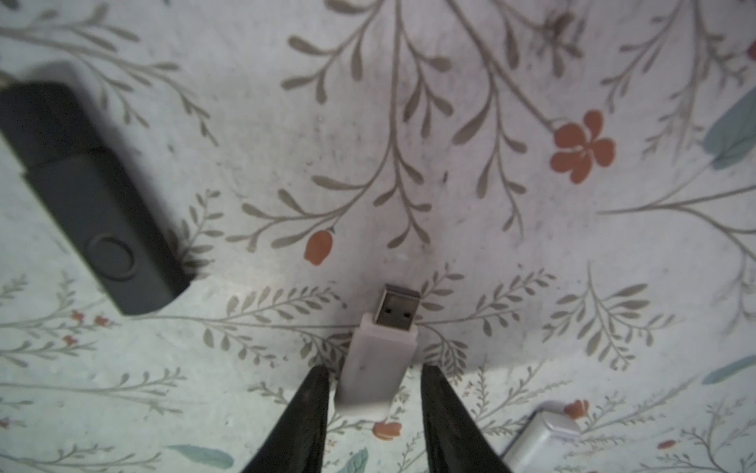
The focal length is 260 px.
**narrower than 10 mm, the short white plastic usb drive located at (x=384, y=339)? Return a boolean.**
False

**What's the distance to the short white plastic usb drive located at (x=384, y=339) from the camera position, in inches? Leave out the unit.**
3.3

